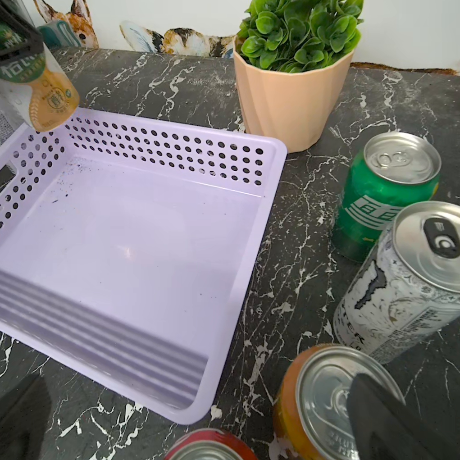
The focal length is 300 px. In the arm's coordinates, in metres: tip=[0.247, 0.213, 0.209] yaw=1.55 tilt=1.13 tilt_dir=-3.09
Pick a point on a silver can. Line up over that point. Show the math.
Silver can: at (434, 266)
Where the gripper would land: (235, 438)
Error right in the picture ≈ 0.118 m
Error up in the picture ≈ 0.061 m
Picture right, in the arm's axes = (cos(yaw), sin(yaw)) = (cos(1.55), sin(1.55)) = (0.021, 1.000)
Picture up, in the arm's axes = (-sin(yaw), cos(yaw)) = (-1.000, 0.021)
Move = error right × picture right + error up × picture up = 0.118 × (0.021, 1.000) + 0.061 × (-1.000, 0.021) = (-0.059, 0.119) m
New position = tip + move = (0.247, 0.213) + (-0.059, 0.119) = (0.188, 0.332) m
Distance to move = √((-0.059)² + 0.119²) = 0.133 m
Lined up to begin with (within 0.02 m)? 0.133 ≥ 0.02, so no
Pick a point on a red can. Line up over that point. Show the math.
Red can: at (209, 454)
Where the gripper would land: (235, 438)
Error right in the picture ≈ -0.008 m
Error up in the picture ≈ -0.014 m
Picture right, in the arm's axes = (cos(yaw), sin(yaw)) = (cos(1.55), sin(1.55)) = (0.021, 1.000)
Picture up, in the arm's axes = (-sin(yaw), cos(yaw)) = (-1.000, 0.021)
Move = error right × picture right + error up × picture up = -0.008 × (0.021, 1.000) + (-0.014) × (-1.000, 0.021) = (0.014, -0.008) m
New position = tip + move = (0.247, 0.213) + (0.014, -0.008) = (0.261, 0.205) m
Distance to move = √(0.014² + (-0.008)²) = 0.016 m
Lined up to begin with (within 0.02 m)? 0.016 < 0.02, so yes
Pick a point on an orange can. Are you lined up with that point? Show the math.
Orange can: at (311, 419)
Where the gripper would land: (235, 438)
Error right in the picture ≈ 0.046 m
Error up in the picture ≈ 0.000 m
Picture right, in the arm's axes = (cos(yaw), sin(yaw)) = (cos(1.55), sin(1.55)) = (0.021, 1.000)
Picture up, in the arm's axes = (-sin(yaw), cos(yaw)) = (-1.000, 0.021)
Move = error right × picture right + error up × picture up = 0.046 × (0.021, 1.000) + 0.000 × (-1.000, 0.021) = (0.001, 0.046) m
New position = tip + move = (0.247, 0.213) + (0.001, 0.046) = (0.248, 0.259) m
Distance to move = √(0.001² + 0.046²) = 0.046 m
Lined up (within 0.02 m)? 0.046 ≥ 0.02, so no
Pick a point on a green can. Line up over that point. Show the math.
Green can: at (393, 179)
Where the gripper would land: (235, 438)
Error right in the picture ≈ 0.137 m
Error up in the picture ≈ 0.146 m
Picture right, in the arm's axes = (cos(yaw), sin(yaw)) = (cos(1.55), sin(1.55)) = (0.021, 1.000)
Picture up, in the arm's axes = (-sin(yaw), cos(yaw)) = (-1.000, 0.021)
Move = error right × picture right + error up × picture up = 0.137 × (0.021, 1.000) + 0.146 × (-1.000, 0.021) = (-0.143, 0.140) m
New position = tip + move = (0.247, 0.213) + (-0.143, 0.140) = (0.104, 0.353) m
Distance to move = √((-0.143)² + 0.140²) = 0.200 m
Lined up to begin with (within 0.02 m)? 0.200 ≥ 0.02, so no
